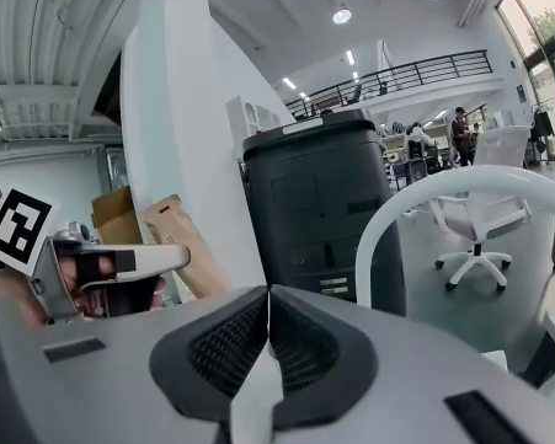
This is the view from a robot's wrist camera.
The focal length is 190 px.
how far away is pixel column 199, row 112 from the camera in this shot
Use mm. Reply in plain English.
In camera coordinates, pixel column 199, row 112 has a depth of 470 mm.
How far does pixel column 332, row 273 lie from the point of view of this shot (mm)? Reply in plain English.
Relative to the camera, pixel column 332, row 273 sits at a depth of 661 mm.
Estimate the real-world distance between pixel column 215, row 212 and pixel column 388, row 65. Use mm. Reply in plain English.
The distance separating pixel column 215, row 212 and pixel column 388, row 65 is roughly 6377 mm.
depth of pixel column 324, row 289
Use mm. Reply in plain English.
Pixel column 324, row 289 has a depth from the camera of 683 mm.
